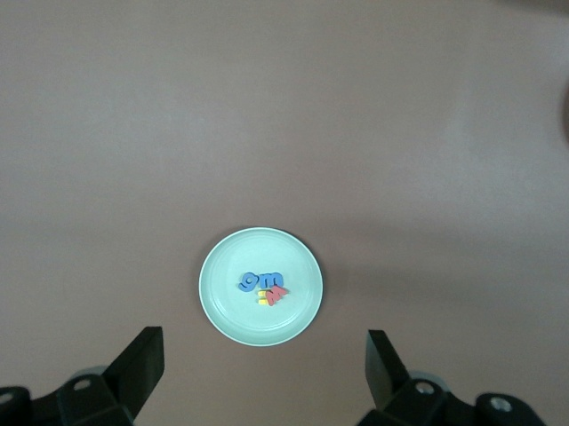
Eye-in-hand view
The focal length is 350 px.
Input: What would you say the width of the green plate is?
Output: 7.8 inches
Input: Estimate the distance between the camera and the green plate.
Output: 22.4 inches
